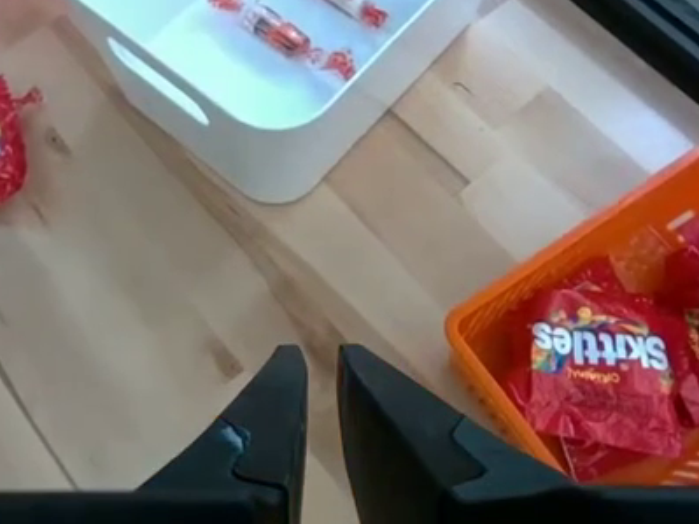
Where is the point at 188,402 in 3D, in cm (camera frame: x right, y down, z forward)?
(-7.1, 6.1, 24.1)

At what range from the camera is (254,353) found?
9.95 inches

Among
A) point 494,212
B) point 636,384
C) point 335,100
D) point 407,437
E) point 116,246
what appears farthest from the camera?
point 494,212

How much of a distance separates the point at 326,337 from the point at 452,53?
17.3 cm

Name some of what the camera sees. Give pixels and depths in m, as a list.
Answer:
- orange bin (528,298): 0.244 m

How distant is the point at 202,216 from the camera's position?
0.895ft

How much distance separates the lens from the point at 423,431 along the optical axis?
7.4 centimetres

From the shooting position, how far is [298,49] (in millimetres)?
297

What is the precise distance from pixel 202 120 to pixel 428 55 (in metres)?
0.12

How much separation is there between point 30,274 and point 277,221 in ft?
0.39

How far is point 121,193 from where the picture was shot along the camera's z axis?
27.2cm

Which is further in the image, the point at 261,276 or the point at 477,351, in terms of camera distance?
the point at 261,276

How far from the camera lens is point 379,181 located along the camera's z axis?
29.0 centimetres

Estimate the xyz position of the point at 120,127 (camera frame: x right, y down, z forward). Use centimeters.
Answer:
(-11.9, -7.0, 28.4)

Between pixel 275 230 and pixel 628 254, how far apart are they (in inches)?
6.23

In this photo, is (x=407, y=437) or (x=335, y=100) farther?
(x=335, y=100)

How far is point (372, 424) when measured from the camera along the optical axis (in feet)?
0.29

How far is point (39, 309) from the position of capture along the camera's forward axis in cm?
24.7
